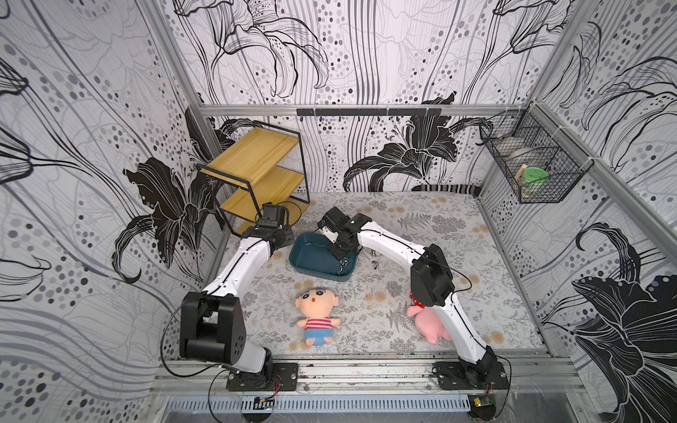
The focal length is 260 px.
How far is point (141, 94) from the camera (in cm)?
69.3
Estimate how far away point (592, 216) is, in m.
0.715
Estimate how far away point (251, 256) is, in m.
0.555
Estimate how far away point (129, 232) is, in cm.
66.5
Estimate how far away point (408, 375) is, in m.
0.763
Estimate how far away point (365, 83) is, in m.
0.885
